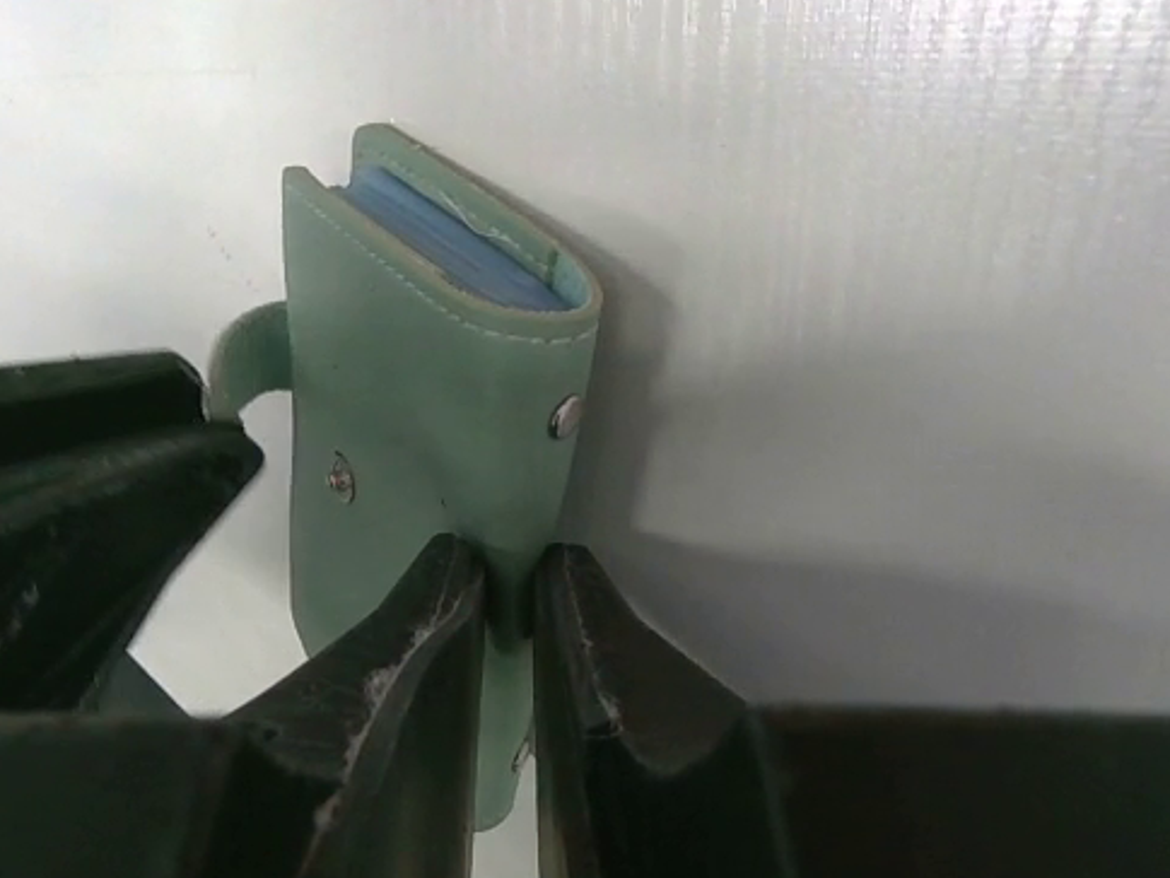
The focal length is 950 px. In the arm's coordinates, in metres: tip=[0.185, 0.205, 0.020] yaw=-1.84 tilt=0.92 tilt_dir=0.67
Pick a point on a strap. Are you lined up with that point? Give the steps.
Strap: pixel (252, 355)
Spot straight below the gripper: (573, 530)
Offset right in the picture ≈ -0.064 m
Offset up in the picture ≈ 0.021 m
Picture right, in the arm's axes = (cos(yaw), sin(yaw)) = (cos(-1.84), sin(-1.84)) = (-0.266, -0.964)
Picture up, in the arm's axes = (-sin(yaw), cos(yaw)) = (0.964, -0.266)
Move = offset right × picture right + offset up × picture up = -0.064 × (-0.266, -0.964) + 0.021 × (0.964, -0.266) = (0.037, 0.056) m
Goal = tip + move = (0.185, 0.205) + (0.037, 0.056) = (0.222, 0.261) m
Distance to move = √(0.037² + 0.056²) = 0.067 m
Lined up (within 0.02 m)? 0.067 ≥ 0.02, so no
